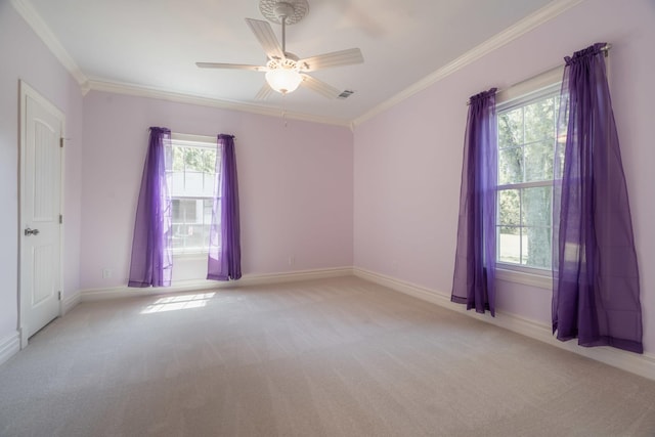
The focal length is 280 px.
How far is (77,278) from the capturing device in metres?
3.51

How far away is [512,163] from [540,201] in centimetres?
47

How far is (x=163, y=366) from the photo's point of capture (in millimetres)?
2049

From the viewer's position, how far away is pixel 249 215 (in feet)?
14.7

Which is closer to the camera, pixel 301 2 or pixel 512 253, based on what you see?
pixel 301 2

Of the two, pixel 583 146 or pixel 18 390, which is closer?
pixel 18 390

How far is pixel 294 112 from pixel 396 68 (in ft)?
6.36

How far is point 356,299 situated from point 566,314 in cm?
218

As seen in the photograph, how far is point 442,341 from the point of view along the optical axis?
2.48 meters

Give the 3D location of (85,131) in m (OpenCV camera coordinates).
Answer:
(-3.14, -1.13, 3.59)

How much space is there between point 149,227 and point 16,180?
154 centimetres

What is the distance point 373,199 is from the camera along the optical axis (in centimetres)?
474

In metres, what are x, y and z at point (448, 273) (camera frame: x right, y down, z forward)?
(1.46, 0.67, 3.34)

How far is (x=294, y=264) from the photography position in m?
4.80

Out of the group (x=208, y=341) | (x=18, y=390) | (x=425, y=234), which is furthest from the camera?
(x=425, y=234)

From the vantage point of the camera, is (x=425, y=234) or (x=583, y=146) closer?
(x=583, y=146)

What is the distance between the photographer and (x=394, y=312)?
3.21m

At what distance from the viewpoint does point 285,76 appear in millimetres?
2174

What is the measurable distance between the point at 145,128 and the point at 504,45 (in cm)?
446

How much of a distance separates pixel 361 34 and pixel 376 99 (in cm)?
161

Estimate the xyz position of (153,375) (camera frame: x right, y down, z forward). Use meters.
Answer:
(-1.22, 1.10, 1.94)

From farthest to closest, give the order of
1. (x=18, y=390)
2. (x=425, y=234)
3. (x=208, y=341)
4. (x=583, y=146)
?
(x=425, y=234) > (x=208, y=341) > (x=583, y=146) > (x=18, y=390)

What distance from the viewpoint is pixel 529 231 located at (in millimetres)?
2650
